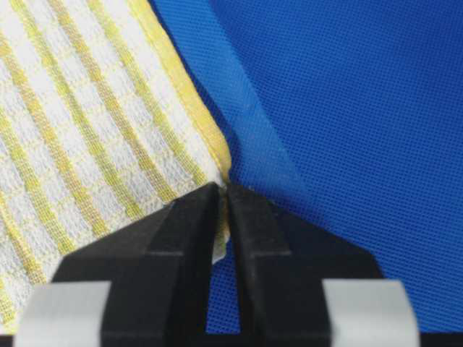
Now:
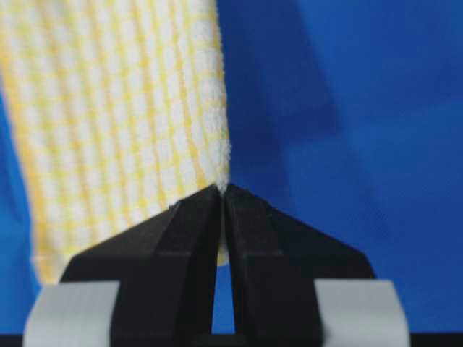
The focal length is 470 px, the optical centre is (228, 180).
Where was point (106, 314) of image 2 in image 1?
on the gripper
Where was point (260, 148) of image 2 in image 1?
out of view
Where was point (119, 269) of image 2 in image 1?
on the gripper
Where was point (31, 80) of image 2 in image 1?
out of view
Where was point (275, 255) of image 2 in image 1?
on the gripper
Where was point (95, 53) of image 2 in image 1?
out of view
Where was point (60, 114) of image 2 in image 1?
out of view
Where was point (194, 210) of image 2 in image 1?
on the gripper
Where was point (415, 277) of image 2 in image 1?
out of view
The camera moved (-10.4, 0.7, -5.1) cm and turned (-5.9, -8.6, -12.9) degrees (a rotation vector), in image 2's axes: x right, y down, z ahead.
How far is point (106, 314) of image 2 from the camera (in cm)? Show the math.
Match in image 1: it moves with the camera, so can't triangulate
Depth by eye ~ 7.0 cm
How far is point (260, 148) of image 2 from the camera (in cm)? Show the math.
Match in image 1: out of view, so can't triangulate
Depth by eye ~ 23.9 cm
